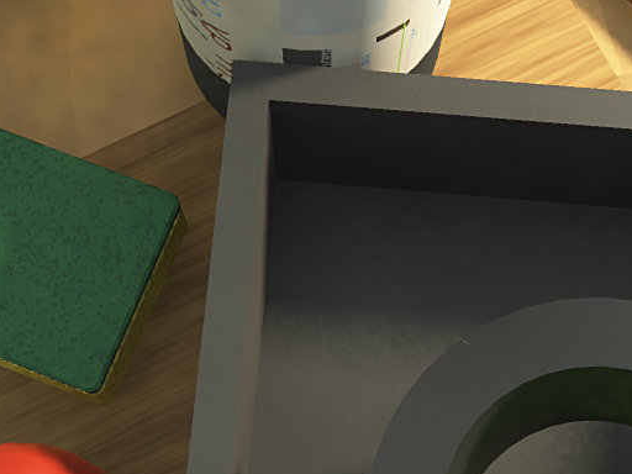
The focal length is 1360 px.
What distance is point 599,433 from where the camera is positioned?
42.2 cm

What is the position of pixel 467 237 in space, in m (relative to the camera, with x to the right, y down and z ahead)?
(0.049, 0.000, 0.439)

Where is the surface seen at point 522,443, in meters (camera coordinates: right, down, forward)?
(0.064, 0.064, 0.422)

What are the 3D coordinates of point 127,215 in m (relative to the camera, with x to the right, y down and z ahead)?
(-0.057, -0.007, 0.414)

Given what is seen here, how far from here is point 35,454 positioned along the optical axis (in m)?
0.37

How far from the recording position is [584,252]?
17.24 inches

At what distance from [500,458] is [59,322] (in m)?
0.14

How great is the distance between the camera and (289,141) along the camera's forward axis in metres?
0.41

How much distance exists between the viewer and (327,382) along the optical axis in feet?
1.40

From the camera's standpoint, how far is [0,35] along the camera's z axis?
464 millimetres

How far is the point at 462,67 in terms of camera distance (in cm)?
45.9

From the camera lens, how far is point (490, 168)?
1.363ft

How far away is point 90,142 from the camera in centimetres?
45.4
